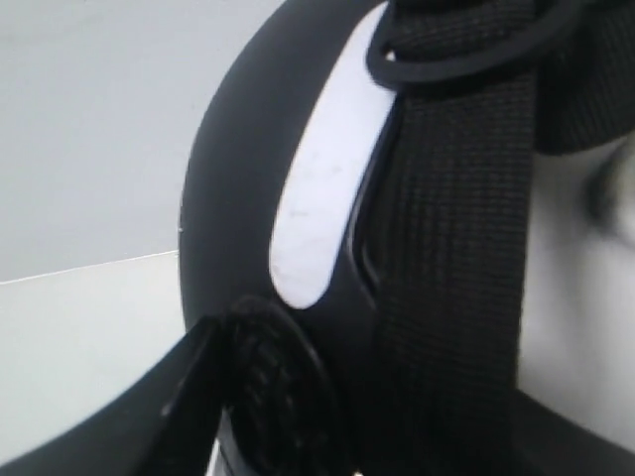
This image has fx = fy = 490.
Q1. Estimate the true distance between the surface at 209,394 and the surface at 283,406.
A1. Roughly 1.6cm.

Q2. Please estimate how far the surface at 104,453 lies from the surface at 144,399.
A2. About 1.6cm.

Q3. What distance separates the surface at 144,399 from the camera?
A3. Maybe 8.0cm.

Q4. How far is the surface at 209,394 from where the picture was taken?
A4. I'd say 9.9cm.

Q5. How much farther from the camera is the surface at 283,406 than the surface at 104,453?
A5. Estimated 2.8cm.

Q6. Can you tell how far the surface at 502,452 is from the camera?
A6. 6.5cm.

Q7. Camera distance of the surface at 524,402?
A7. Approximately 7.9cm.

